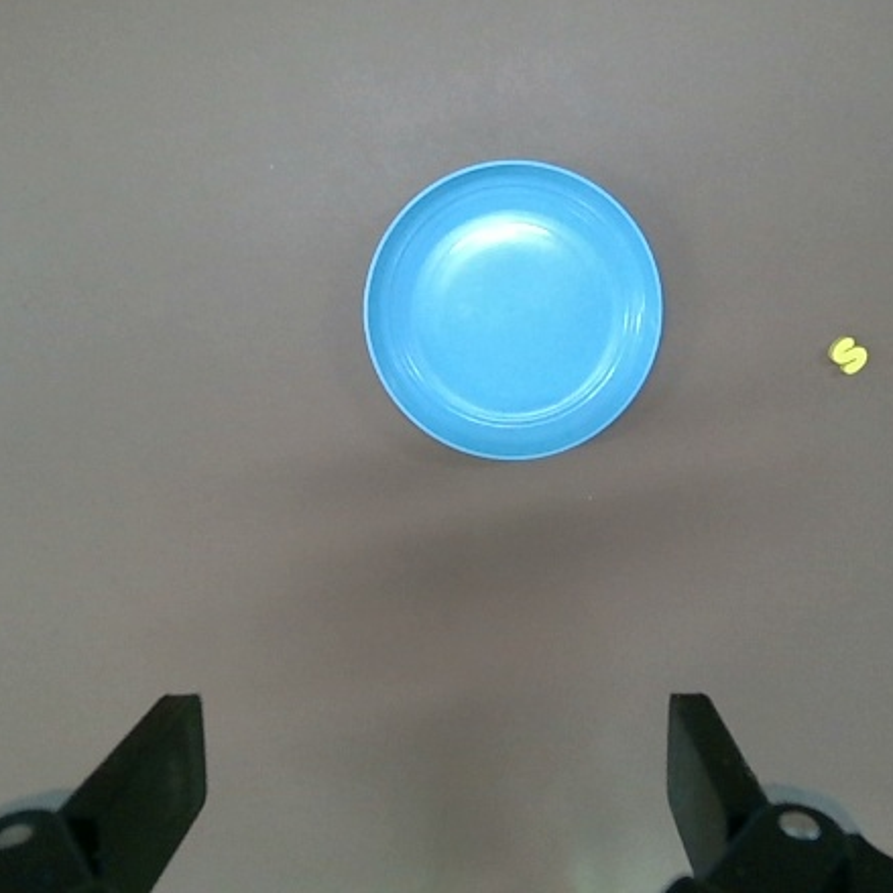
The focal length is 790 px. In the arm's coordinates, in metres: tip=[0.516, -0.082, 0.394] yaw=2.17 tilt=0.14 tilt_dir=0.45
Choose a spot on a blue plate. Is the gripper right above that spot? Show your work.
Blue plate: at (511, 312)
Spot straight below the gripper: (484, 373)
Error right in the image ≈ 0.019 m
Error up in the image ≈ 0.042 m
Image right, in the arm's axes = (cos(yaw), sin(yaw)) = (cos(2.17), sin(2.17)) = (-0.564, 0.826)
Image up, in the arm's axes = (-sin(yaw), cos(yaw)) = (-0.826, -0.564)
Move = error right × image right + error up × image up = 0.019 × (-0.564, 0.826) + 0.042 × (-0.826, -0.564) = (-0.045, -0.008) m
Goal = tip + move = (0.516, -0.082) + (-0.045, -0.008) = (0.471, -0.090) m
Length of the move = √((-0.045)² + (-0.008)²) = 0.046 m
Lined up (within 0.02 m)? 0.046 ≥ 0.02, so no
